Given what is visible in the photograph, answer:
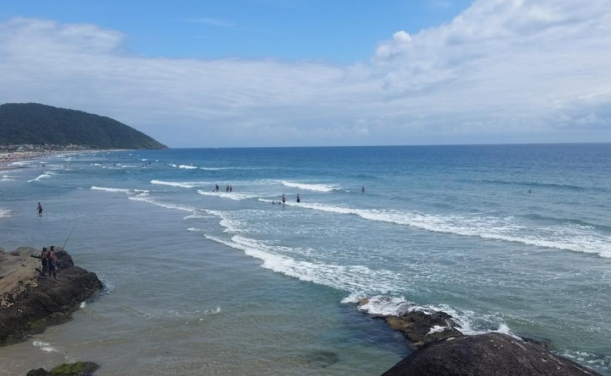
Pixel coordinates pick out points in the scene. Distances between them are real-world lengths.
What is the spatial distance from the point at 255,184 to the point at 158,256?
43.8m

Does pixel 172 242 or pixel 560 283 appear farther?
pixel 172 242

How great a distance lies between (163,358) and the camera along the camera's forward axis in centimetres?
1347

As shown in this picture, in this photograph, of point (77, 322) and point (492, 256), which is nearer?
point (77, 322)

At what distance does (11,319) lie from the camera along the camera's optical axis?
15450mm

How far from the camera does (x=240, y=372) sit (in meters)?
12.6

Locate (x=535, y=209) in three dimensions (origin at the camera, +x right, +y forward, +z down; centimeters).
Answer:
(1796, 3898, 170)

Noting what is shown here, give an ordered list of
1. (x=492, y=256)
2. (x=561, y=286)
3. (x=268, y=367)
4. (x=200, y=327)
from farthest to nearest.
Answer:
1. (x=492, y=256)
2. (x=561, y=286)
3. (x=200, y=327)
4. (x=268, y=367)

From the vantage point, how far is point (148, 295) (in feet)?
61.5

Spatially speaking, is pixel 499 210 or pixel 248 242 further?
pixel 499 210

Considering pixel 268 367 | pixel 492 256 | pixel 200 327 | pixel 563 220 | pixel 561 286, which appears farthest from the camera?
pixel 563 220

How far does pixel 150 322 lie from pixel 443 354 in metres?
10.8

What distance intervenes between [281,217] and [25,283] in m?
22.2

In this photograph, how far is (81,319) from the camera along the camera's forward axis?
1654cm

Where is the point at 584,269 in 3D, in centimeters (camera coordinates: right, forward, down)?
(1215, 2172, 355)

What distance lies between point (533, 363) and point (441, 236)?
21.9 m

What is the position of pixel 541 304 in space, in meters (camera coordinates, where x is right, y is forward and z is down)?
(8.28, 17.53, 4.08)

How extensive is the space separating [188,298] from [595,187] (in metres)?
49.9

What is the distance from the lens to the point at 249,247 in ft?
89.5

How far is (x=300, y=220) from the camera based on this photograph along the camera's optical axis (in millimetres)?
36603

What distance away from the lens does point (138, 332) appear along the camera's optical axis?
15.3 m

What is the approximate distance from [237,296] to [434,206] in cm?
2745

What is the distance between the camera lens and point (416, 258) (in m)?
24.6
